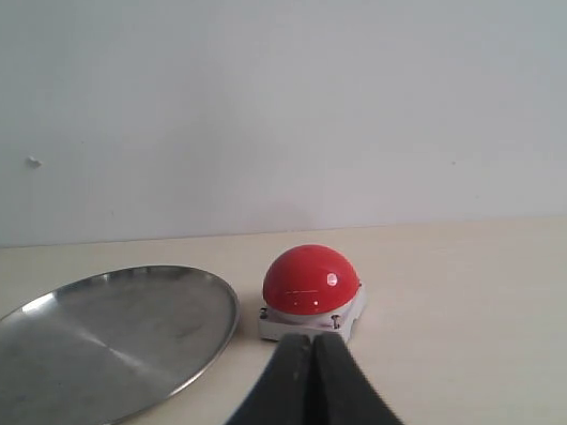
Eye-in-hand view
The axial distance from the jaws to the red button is 31.8 cm.
